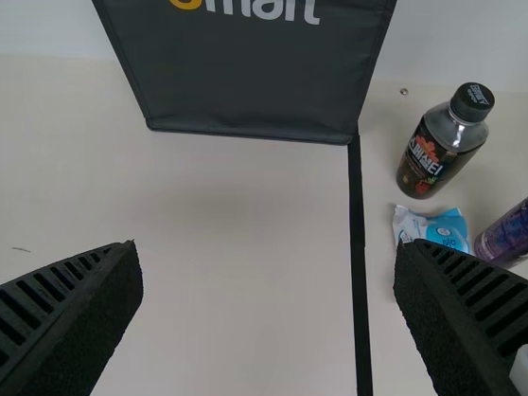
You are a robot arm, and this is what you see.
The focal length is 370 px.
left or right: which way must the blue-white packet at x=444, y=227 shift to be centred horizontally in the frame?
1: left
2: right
1
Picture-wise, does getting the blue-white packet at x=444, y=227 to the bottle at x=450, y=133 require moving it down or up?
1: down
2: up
2
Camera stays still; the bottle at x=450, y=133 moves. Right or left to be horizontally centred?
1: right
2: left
2
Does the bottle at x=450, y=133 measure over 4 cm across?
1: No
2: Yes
2
